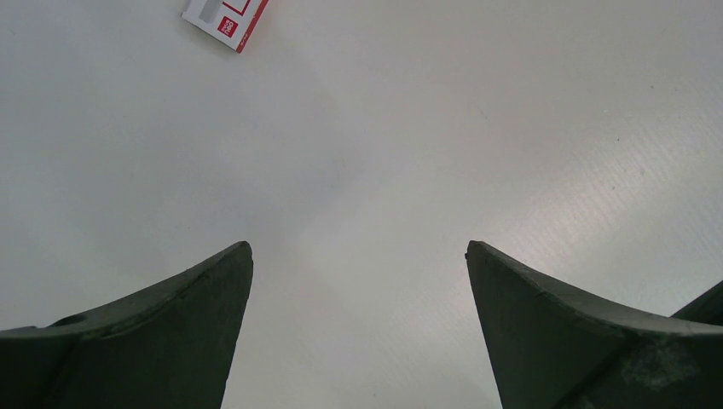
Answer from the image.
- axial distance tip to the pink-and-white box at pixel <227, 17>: 16cm
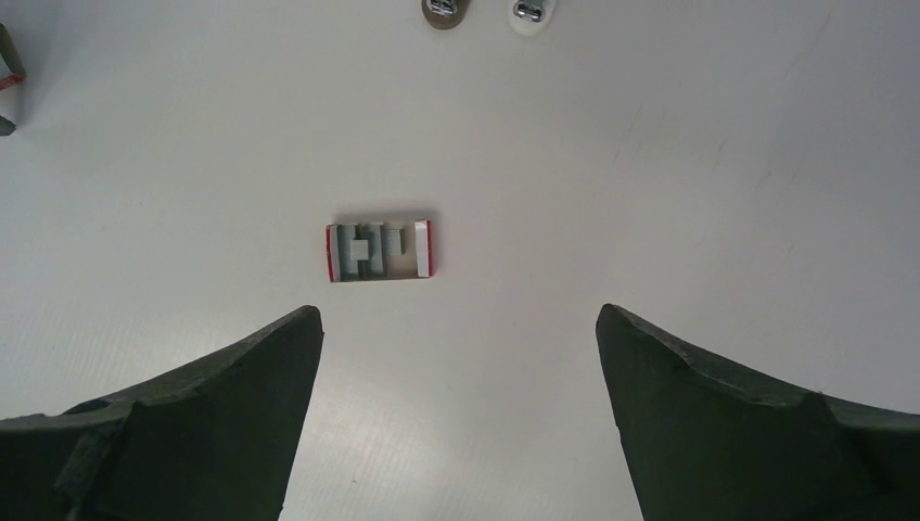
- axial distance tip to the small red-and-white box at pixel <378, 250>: 12cm
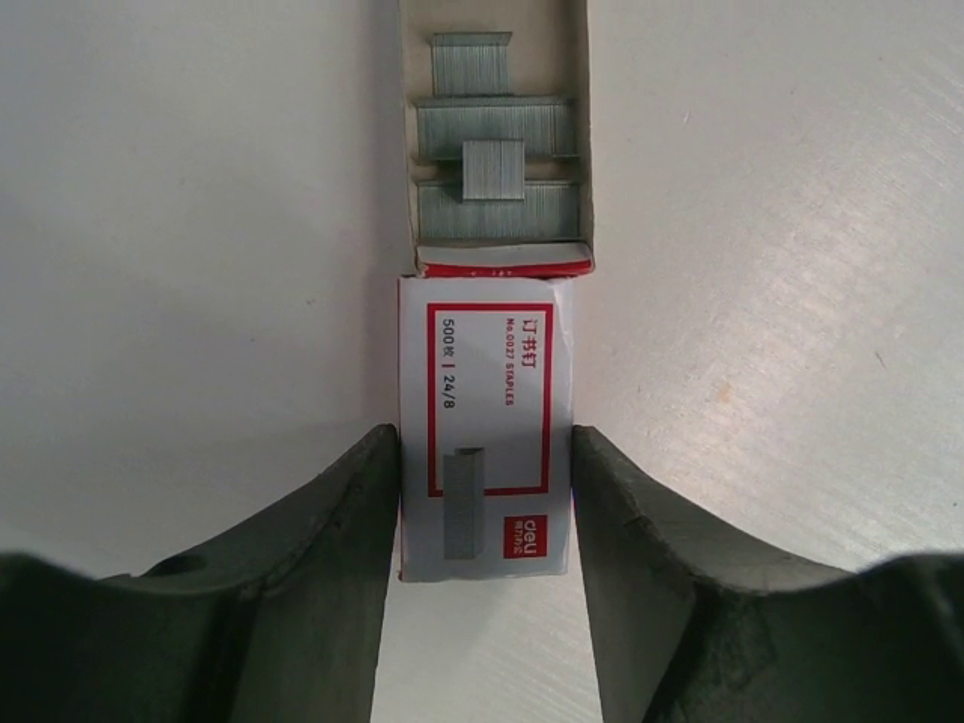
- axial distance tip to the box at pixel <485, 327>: 1cm
